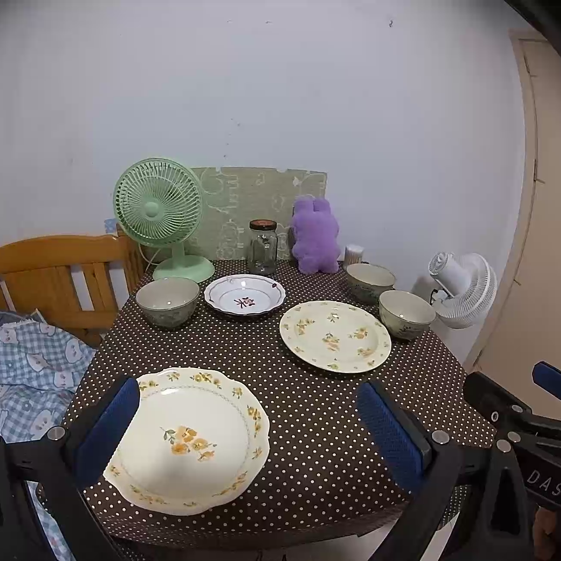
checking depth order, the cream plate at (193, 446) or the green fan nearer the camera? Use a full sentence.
Between the green fan and the cream plate at (193, 446), the nearer to the camera turns out to be the cream plate.
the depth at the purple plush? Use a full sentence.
In this image, the depth of the purple plush is roughly 26.9 inches.
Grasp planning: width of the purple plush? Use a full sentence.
The span of the purple plush from edge to edge is 4.8 inches.
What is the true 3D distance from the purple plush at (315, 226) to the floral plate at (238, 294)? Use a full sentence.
A string stretched from the purple plush at (315, 226) to the floral plate at (238, 294) would measure 11.3 inches.
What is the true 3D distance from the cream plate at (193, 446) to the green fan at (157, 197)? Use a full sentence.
Measured point to point, the cream plate at (193, 446) and the green fan at (157, 197) are 18.3 inches apart.
